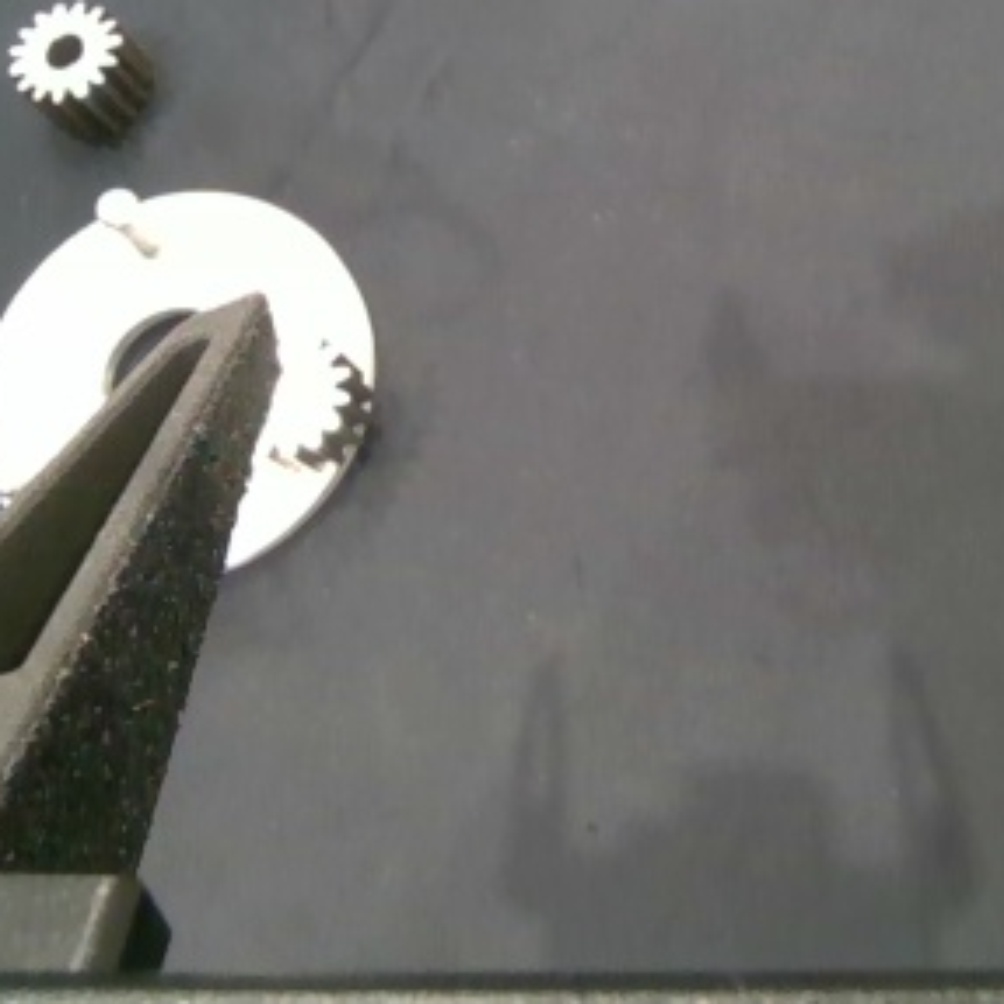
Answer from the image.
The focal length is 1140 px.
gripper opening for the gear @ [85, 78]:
4.8 centimeters
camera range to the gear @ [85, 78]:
41.2 centimeters
